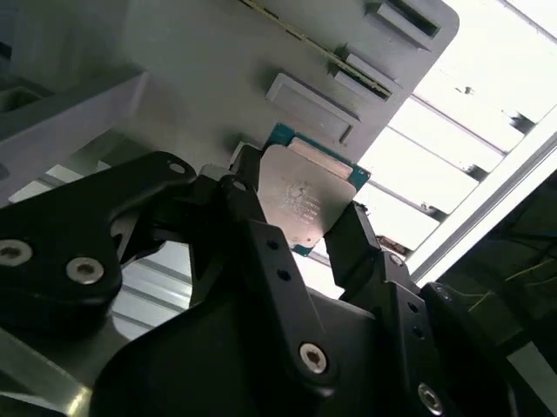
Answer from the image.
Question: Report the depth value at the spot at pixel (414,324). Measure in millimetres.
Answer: The depth is 86 millimetres.

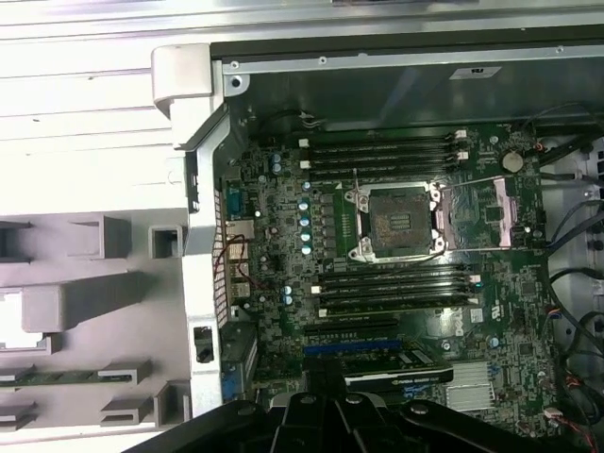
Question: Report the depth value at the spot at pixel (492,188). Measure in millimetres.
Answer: The depth is 364 millimetres.

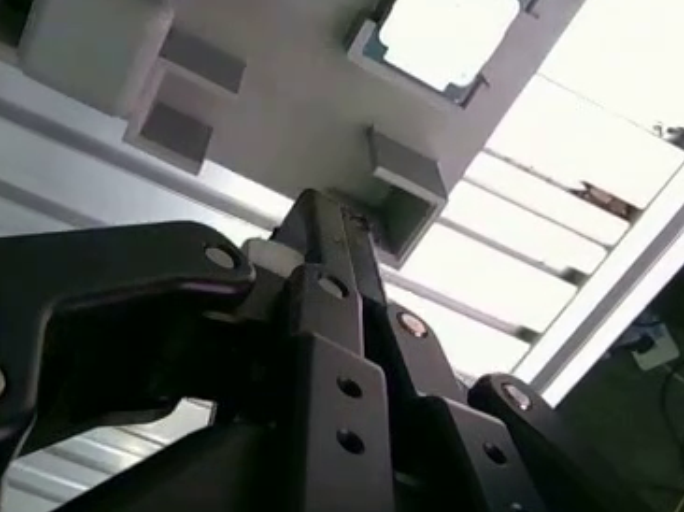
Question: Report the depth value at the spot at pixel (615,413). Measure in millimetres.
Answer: The depth is 1496 millimetres.

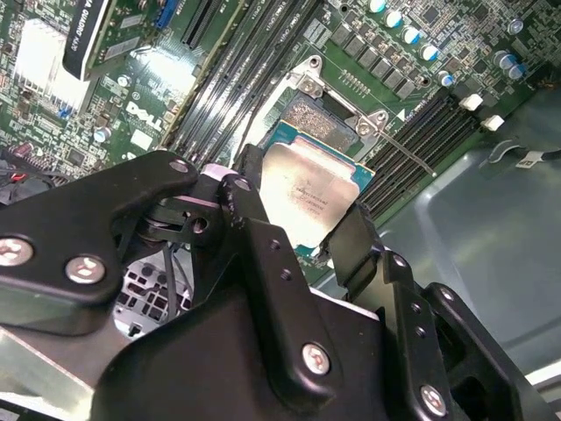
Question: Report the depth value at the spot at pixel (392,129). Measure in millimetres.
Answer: The depth is 233 millimetres.

